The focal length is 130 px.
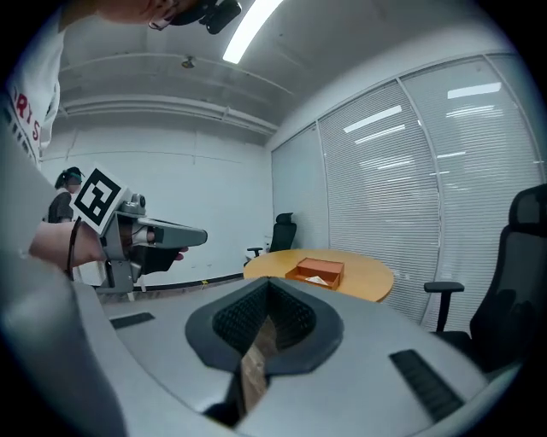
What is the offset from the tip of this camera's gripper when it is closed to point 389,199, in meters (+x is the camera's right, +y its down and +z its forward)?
(1.018, -0.197, 0.790)

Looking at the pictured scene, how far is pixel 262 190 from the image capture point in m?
2.492

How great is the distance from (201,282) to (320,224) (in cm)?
211.1

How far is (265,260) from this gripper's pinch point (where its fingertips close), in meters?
0.981

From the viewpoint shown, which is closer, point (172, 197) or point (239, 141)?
point (172, 197)

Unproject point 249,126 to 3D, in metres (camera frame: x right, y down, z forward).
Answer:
(-0.411, -1.584, 2.009)

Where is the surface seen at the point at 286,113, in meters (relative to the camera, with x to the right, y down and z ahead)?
(0.245, -1.851, 1.958)

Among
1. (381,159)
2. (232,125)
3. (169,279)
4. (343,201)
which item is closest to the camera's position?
(381,159)

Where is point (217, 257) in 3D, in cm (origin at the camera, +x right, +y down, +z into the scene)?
(-95.8, 71.8, 206.7)

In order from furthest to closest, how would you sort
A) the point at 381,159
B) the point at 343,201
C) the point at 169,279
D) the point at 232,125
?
the point at 232,125 > the point at 169,279 > the point at 343,201 > the point at 381,159

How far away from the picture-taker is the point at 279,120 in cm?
212.3

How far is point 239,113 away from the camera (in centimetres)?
172.1

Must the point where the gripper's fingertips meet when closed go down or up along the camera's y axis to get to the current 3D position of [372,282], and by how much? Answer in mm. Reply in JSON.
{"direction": "down", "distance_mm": 293}

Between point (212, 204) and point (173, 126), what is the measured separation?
5.215ft

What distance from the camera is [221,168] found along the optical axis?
211.6 centimetres

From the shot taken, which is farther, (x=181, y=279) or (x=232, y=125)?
(x=232, y=125)

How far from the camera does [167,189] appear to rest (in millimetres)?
1672

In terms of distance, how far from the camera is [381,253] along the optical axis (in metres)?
0.944

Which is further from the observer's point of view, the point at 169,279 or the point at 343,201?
the point at 169,279

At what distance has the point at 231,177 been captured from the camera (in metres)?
2.196

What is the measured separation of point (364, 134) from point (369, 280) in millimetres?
1321

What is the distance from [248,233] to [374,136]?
229.3cm

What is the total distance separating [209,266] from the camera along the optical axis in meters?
1.993

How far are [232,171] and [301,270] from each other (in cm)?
207.9

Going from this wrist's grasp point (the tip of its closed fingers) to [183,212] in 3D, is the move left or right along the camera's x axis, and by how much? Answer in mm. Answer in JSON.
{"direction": "left", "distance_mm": 1414}

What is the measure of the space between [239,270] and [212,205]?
4.199 ft

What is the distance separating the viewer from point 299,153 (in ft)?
5.892
